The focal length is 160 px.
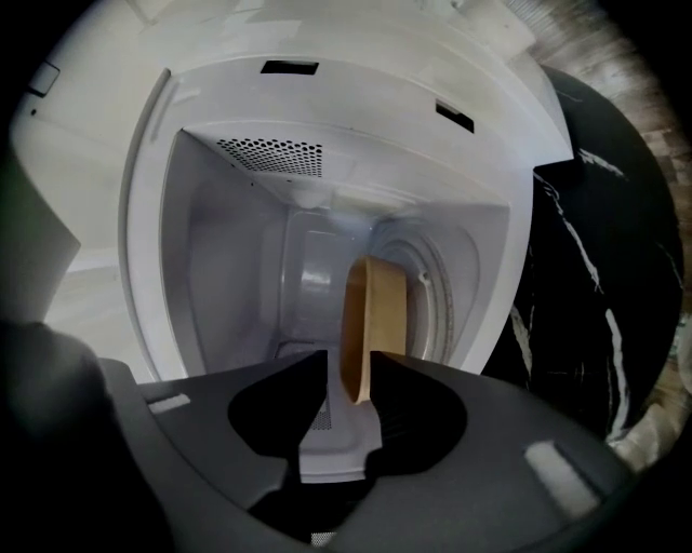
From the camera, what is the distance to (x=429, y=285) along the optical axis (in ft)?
0.447

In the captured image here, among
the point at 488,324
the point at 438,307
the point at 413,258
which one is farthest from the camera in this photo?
the point at 413,258

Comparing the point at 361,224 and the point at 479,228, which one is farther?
the point at 361,224

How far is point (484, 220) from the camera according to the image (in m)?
0.086

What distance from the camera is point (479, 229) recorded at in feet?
0.295

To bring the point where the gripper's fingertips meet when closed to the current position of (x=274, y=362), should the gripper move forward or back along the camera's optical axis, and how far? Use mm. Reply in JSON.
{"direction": "back", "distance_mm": 34}

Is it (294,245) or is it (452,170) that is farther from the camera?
(294,245)

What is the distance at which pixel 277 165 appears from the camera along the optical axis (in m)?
0.092

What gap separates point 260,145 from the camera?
0.065 m

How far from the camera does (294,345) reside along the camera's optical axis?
0.317m

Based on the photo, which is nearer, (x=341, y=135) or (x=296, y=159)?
(x=341, y=135)

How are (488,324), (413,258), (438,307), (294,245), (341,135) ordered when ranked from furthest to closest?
(294,245)
(413,258)
(438,307)
(488,324)
(341,135)

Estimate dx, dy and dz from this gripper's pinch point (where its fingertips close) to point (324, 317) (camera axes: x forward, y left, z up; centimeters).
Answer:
(24.0, 4.1, -4.4)

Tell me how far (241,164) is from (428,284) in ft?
0.578

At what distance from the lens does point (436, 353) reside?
0.372ft

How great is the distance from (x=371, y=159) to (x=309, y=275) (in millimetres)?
275

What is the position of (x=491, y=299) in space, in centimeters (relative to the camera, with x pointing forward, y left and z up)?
(7.9, -8.7, -1.6)

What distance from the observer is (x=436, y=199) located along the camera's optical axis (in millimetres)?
108

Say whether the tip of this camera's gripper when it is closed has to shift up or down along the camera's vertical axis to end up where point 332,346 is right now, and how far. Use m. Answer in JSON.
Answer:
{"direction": "down", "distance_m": 0.107}

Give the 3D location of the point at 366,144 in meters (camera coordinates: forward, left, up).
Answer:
(0.061, -0.008, 0.056)

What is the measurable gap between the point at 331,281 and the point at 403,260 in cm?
18.8

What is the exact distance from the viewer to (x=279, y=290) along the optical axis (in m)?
0.303

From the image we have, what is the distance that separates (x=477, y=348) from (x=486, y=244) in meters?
0.067

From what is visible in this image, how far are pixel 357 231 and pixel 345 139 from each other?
10.34 inches

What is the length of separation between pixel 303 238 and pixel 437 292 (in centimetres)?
25.5

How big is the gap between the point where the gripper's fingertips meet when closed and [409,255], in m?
0.121

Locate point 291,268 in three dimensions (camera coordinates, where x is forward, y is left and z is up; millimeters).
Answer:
(311, 109, 8)
